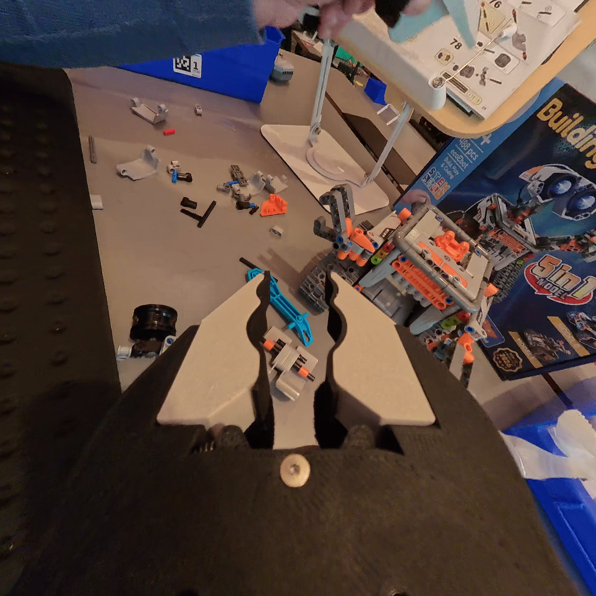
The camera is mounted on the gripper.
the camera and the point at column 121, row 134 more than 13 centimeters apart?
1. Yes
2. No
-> 1.
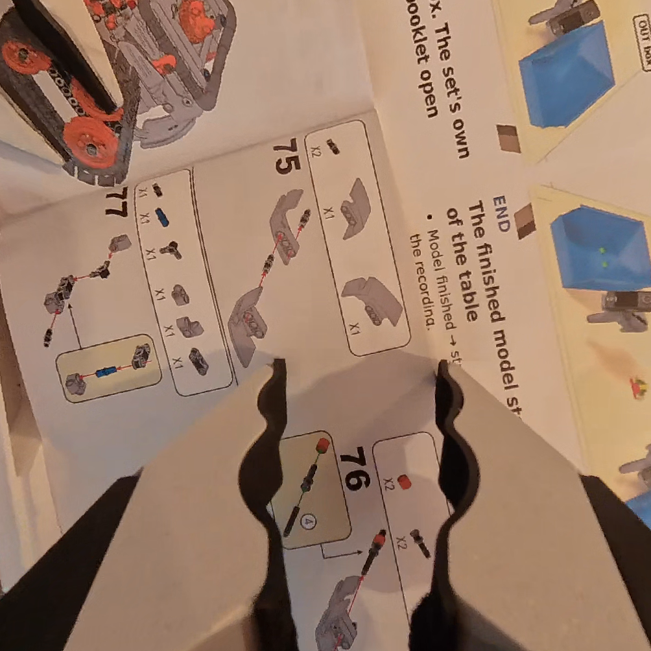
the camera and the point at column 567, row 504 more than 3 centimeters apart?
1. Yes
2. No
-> 1.
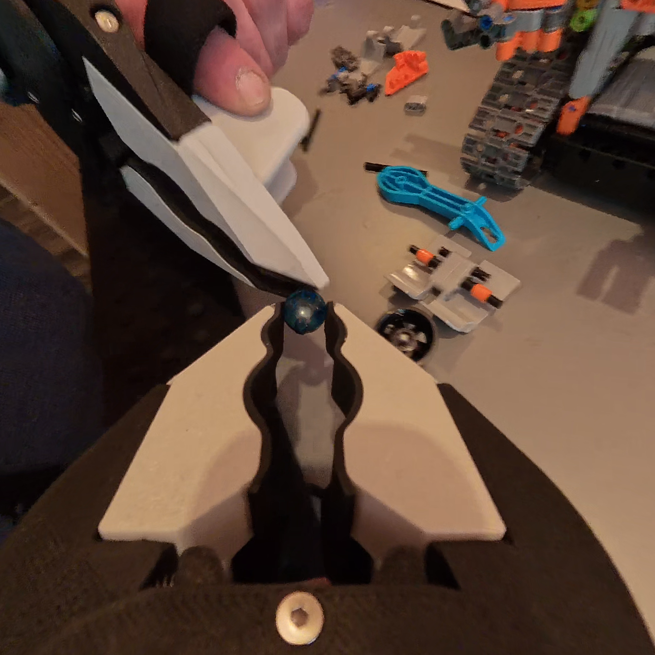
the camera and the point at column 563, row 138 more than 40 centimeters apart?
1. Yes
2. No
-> 2.
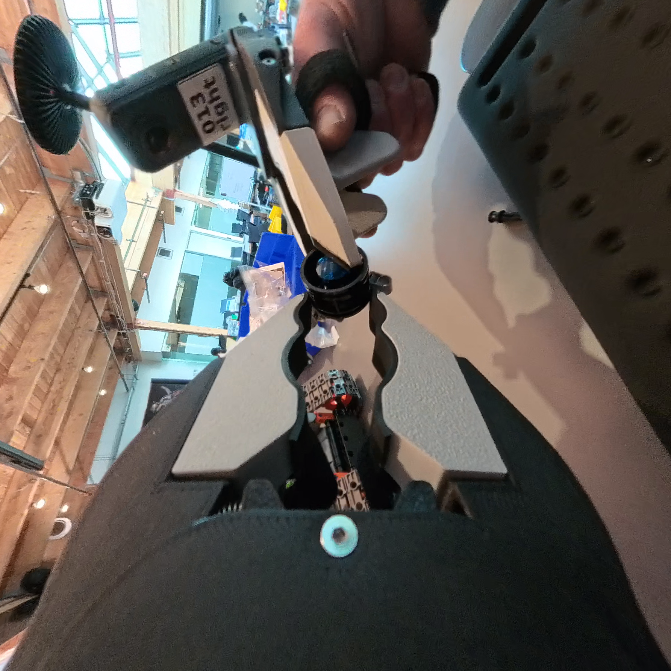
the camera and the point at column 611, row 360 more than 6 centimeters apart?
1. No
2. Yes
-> 2.
